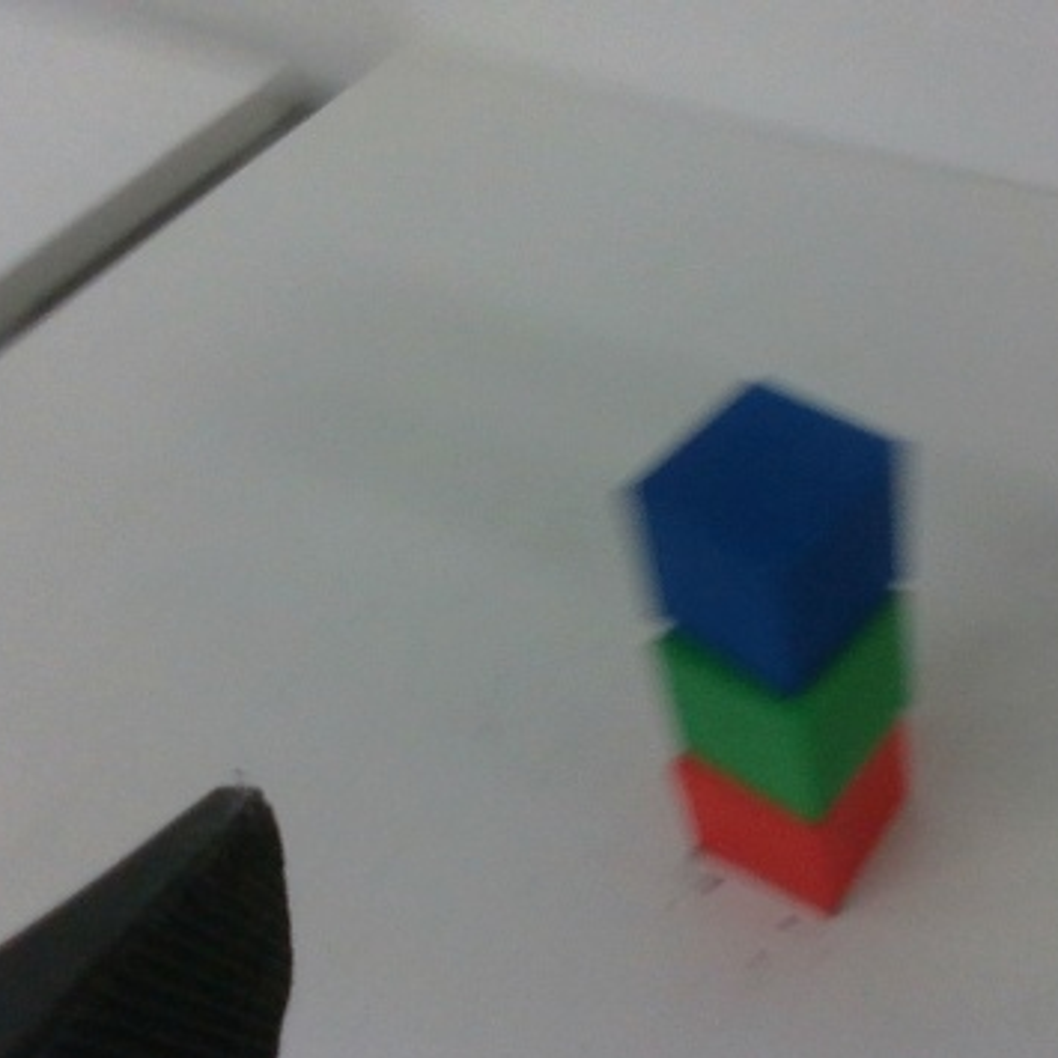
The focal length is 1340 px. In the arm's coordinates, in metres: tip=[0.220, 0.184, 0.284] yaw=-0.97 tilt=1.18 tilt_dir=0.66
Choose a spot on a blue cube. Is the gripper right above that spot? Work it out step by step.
Blue cube: at (767, 511)
Going straight down, the gripper lands: below the image
Error right in the image ≈ 0.012 m
Error up in the image ≈ 0.171 m
Image right, in the arm's axes = (cos(yaw), sin(yaw)) = (cos(-0.97), sin(-0.97)) = (0.565, -0.825)
Image up, in the arm's axes = (-sin(yaw), cos(yaw)) = (0.825, 0.565)
Move = error right * image right + error up * image up = 0.012 * (0.565, -0.825) + 0.171 * (0.825, 0.565) = (0.148, 0.087) m
New position = tip + move = (0.220, 0.184) + (0.148, 0.087) = (0.368, 0.271) m
Length of the move = sqrt(0.148^2 + 0.087^2) = 0.172 m
Lined up (within 0.02 m)? 0.172 >= 0.02, so no
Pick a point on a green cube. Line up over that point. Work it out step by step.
Green cube: at (788, 743)
Going straight down, the gripper lands: below the image
Error right in the image ≈ 0.011 m
Error up in the image ≈ 0.155 m
Image right, in the arm's axes = (cos(yaw), sin(yaw)) = (cos(-0.97), sin(-0.97)) = (0.565, -0.825)
Image up, in the arm's axes = (-sin(yaw), cos(yaw)) = (0.825, 0.565)
Move = error right * image right + error up * image up = 0.011 * (0.565, -0.825) + 0.155 * (0.825, 0.565) = (0.134, 0.078) m
New position = tip + move = (0.220, 0.184) + (0.134, 0.078) = (0.354, 0.262) m
Length of the move = sqrt(0.134^2 + 0.078^2) = 0.155 m
Lined up before moving (within 0.02 m)? 0.155 >= 0.02, so no
